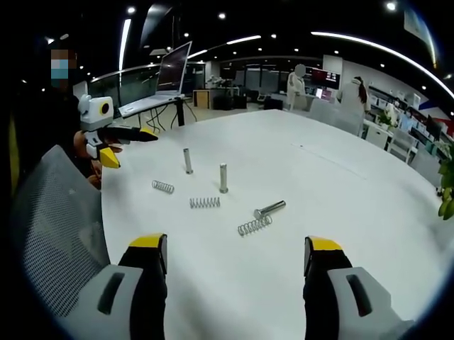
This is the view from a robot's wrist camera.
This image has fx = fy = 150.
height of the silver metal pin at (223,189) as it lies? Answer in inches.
2.2 in.
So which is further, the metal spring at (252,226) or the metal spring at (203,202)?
The metal spring at (203,202).
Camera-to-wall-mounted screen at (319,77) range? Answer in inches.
95.6 in.
